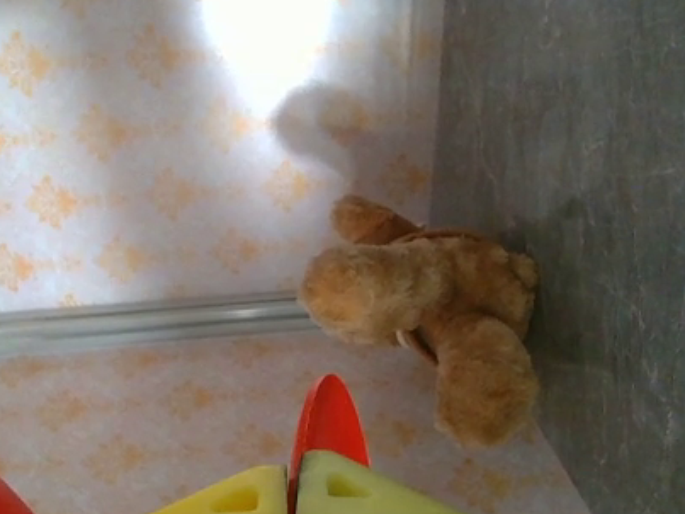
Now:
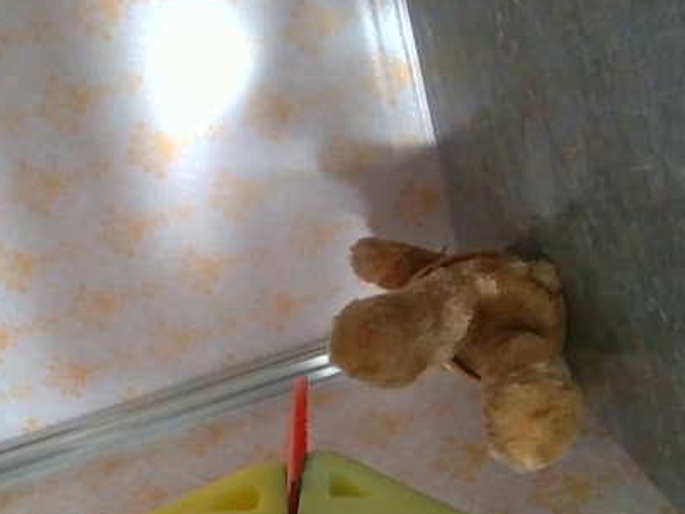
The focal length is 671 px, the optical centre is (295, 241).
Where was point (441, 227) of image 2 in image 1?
[419, 209]
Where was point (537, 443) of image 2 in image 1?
[486, 422]
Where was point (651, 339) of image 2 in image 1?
[620, 346]
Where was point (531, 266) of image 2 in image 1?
[511, 257]
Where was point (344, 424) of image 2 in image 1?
[279, 378]
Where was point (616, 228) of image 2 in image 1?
[614, 231]
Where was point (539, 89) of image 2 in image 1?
[571, 80]
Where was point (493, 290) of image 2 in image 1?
[471, 270]
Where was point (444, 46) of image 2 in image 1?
[475, 25]
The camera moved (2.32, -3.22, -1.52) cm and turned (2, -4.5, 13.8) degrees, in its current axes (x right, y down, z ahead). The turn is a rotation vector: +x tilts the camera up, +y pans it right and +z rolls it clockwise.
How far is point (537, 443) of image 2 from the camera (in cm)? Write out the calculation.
In image 1: (486, 422)
Lens distortion: small
Without the rotation = (486, 422) rotated by (-2, 4.5, -13.8) degrees = (588, 393)
Parallax in x = 588 - 537 = 51 px
Pixels from centre = 588 - 295 = 293 px
Depth = (focal length × move right - pixels from centre × move ahead) / parallax = (671 × 2.32 - 293 × (-1.52)) / 51 = (1556.72 - (-445.36)) / 51 = 2002.08 / 51 = 39.3 cm
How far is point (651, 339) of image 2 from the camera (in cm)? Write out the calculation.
In image 1: (620, 346)
Lens distortion: small
Without the rotation = (620, 346) rotated by (-2, 4.5, -13.8) degrees = (709, 284)
Parallax in x = 709 - 651 = 58 px
Pixels from centre = 709 - 295 = 414 px
Depth = (focal length × move right - pixels from centre × move ahead) / parallax = (671 × 2.32 - 414 × (-1.52)) / 58 = (1556.72 - (-629.28)) / 58 = 2186 / 58 = 37.7 cm
